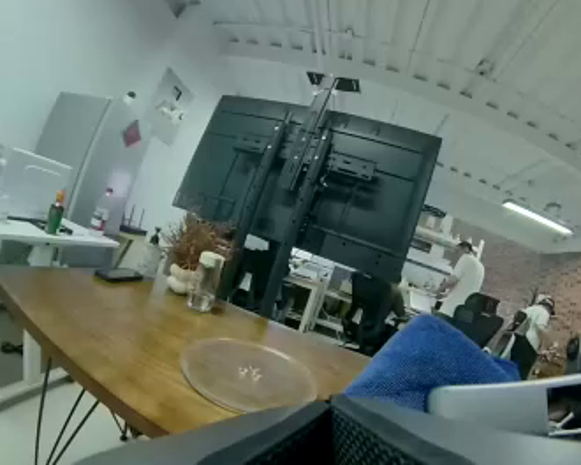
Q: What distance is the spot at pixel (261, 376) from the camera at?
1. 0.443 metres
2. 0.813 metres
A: 1. 0.443 metres
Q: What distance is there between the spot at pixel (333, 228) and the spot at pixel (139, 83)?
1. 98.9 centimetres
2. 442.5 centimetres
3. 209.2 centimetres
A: 3. 209.2 centimetres
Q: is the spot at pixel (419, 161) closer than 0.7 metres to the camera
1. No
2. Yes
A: 1. No
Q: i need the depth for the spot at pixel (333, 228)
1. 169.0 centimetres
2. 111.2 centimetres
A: 2. 111.2 centimetres
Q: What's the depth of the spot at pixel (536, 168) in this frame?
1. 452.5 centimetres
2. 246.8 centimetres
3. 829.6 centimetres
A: 2. 246.8 centimetres
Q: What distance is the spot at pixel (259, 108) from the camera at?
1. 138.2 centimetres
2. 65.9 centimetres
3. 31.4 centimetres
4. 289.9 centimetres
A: 1. 138.2 centimetres
